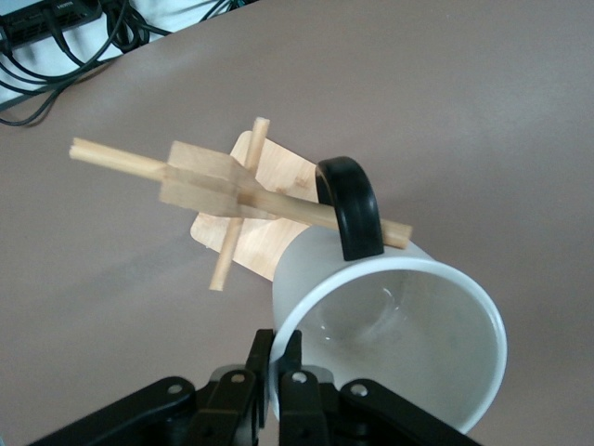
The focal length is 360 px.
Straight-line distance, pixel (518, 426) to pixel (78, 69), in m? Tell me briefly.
About 0.76 m, straight-line.

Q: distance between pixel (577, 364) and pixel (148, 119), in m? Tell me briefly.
0.67 m or so.

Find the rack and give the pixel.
(232, 190)

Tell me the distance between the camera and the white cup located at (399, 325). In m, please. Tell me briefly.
0.21 m from the camera.

